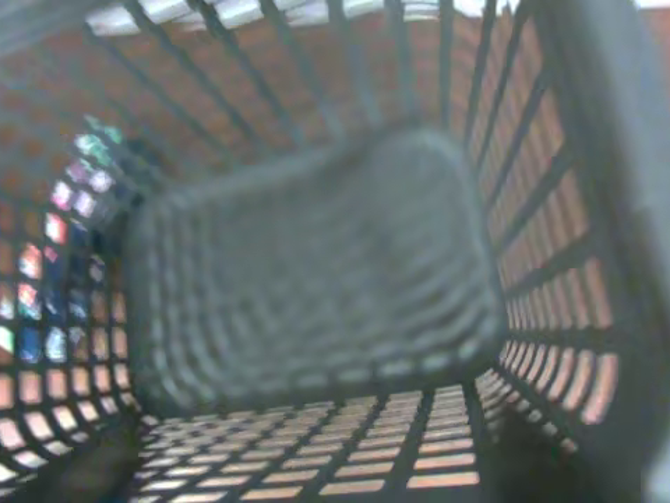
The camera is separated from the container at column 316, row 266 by 427 millimetres.
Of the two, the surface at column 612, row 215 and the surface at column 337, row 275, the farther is the surface at column 337, row 275.
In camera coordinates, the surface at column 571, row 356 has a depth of 202 millimetres.
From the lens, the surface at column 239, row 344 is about 433 millimetres away.
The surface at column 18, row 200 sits 370 millimetres from the camera.
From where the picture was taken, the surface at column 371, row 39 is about 314 millimetres away.
